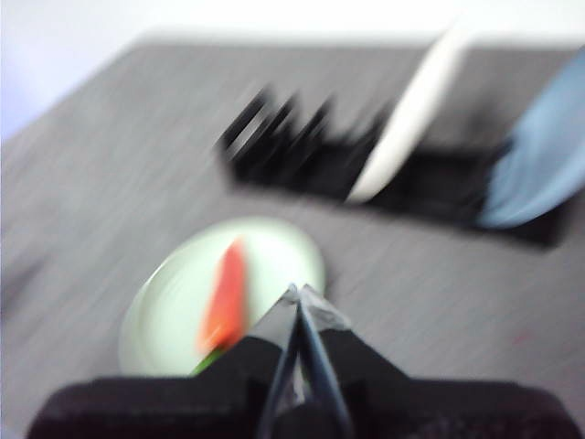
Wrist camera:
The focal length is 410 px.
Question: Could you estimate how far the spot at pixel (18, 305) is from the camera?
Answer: about 51.1 cm

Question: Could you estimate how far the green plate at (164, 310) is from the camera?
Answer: about 46.6 cm

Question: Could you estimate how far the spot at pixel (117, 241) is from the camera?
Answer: about 55.9 cm

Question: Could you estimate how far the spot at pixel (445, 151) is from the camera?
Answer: about 53.7 cm

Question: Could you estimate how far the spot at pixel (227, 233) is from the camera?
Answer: about 50.2 cm

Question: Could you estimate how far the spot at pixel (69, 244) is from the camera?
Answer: about 57.4 cm

